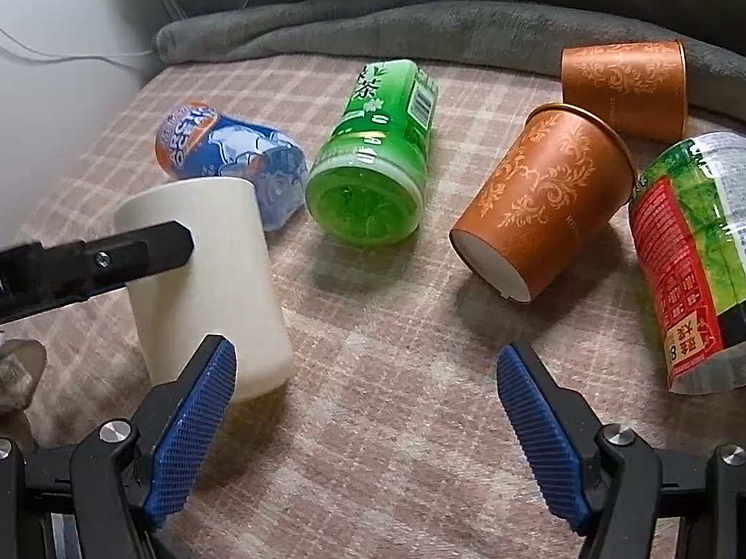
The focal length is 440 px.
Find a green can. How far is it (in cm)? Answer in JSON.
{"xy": [375, 151], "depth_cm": 21.7}
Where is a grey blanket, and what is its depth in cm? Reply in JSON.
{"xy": [503, 30], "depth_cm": 31.5}
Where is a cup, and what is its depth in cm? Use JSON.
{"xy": [211, 279], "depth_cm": 16.8}
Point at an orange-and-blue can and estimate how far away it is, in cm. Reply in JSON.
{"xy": [232, 162], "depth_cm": 24.6}
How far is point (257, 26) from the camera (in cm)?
44.3
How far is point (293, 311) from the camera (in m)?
0.243
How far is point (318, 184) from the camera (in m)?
0.228
